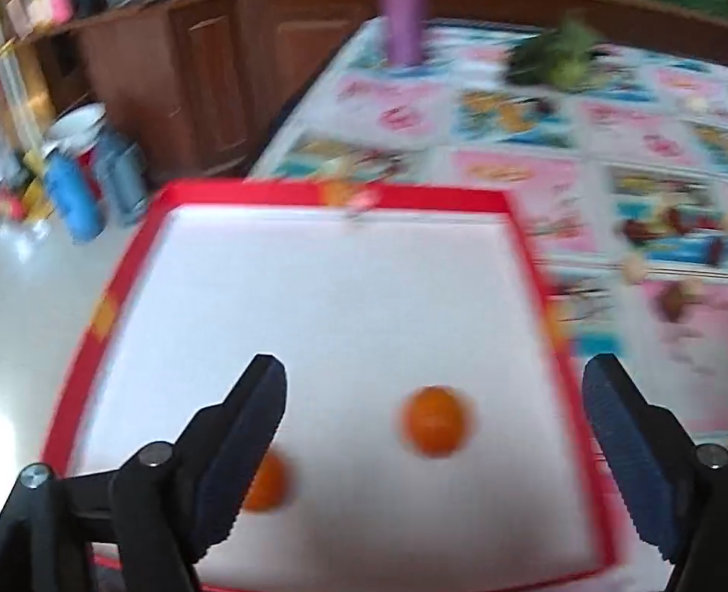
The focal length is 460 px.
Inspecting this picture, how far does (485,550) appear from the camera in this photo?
180mm

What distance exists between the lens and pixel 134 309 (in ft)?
0.911

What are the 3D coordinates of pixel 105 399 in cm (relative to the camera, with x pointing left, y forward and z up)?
(15.1, 23.4, -6.3)

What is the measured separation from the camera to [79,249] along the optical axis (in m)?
1.536

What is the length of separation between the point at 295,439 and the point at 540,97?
18.61 inches

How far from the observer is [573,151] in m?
0.405

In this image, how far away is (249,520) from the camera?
193 millimetres

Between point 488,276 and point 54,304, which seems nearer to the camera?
point 488,276

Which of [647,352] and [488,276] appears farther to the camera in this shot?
[488,276]

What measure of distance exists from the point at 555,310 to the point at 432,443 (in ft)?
0.337

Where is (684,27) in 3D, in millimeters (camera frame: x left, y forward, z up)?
(-998, 1021, 837)

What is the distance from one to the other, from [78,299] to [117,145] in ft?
1.777

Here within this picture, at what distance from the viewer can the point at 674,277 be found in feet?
0.945

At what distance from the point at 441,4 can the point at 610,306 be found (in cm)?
124.7

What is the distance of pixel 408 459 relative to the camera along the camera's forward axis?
21.2 cm

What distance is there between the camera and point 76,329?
1.284m

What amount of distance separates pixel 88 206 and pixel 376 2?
1237 millimetres

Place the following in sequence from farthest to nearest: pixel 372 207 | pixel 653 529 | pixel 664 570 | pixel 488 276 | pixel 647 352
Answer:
pixel 372 207 → pixel 488 276 → pixel 647 352 → pixel 664 570 → pixel 653 529

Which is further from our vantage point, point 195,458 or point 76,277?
point 76,277

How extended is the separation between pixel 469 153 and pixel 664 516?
390 millimetres

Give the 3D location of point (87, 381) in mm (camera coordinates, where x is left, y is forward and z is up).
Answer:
(159, 228, -52)

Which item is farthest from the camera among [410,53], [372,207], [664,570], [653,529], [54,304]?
[54,304]

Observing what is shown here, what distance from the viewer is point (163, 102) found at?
1.411 metres
